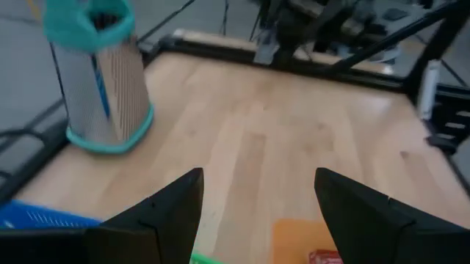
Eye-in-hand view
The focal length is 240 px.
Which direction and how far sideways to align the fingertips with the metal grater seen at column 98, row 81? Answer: 7.9 inches left.
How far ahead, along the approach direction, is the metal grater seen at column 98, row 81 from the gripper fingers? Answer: Roughly 9.1 inches.
